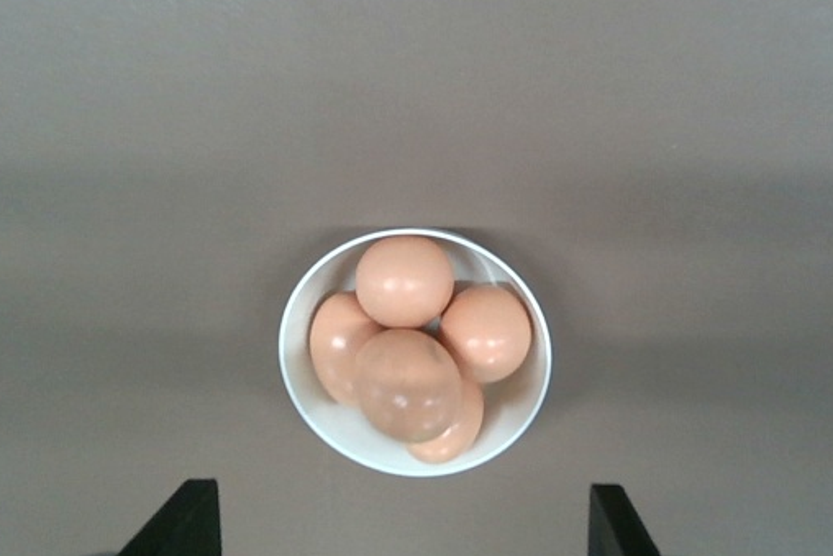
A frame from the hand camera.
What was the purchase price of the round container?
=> The photograph cannot show its price.
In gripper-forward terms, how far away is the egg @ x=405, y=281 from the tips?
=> 10.3 centimetres
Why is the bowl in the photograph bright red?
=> The bowl is white, not red.
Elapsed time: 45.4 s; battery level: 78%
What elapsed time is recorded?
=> 45.4 s
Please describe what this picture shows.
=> The picture shows a white bowl holding several brown eggs on a plain greyish-brown surface, with two dark gripper fingers visible at the lower edge.
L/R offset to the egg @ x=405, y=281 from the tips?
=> left 0.7 centimetres
